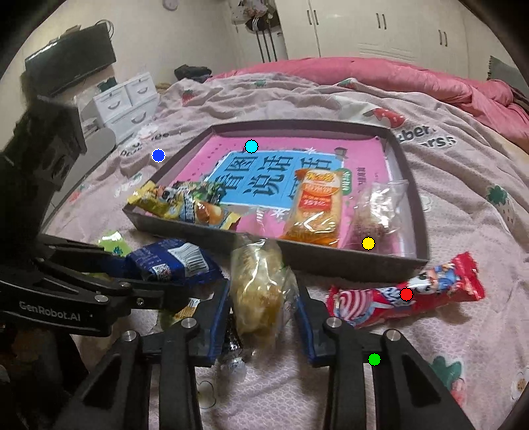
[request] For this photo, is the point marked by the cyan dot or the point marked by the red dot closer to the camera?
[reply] point marked by the red dot
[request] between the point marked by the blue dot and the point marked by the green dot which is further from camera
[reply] point marked by the blue dot
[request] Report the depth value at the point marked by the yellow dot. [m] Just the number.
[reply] 0.128
